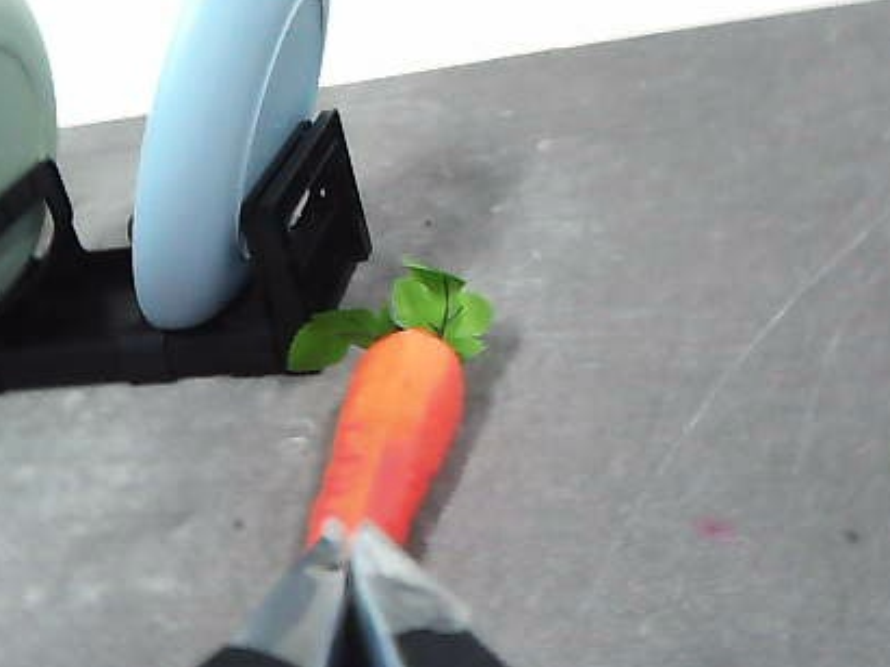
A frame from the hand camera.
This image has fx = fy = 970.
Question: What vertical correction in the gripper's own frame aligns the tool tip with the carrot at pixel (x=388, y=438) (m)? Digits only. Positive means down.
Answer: 0.066

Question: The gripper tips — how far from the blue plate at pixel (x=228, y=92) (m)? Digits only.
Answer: 0.248

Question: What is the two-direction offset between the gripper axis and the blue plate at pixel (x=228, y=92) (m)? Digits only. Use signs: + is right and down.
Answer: (-0.042, -0.038)

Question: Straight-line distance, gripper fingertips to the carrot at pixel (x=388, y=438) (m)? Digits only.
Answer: 0.189

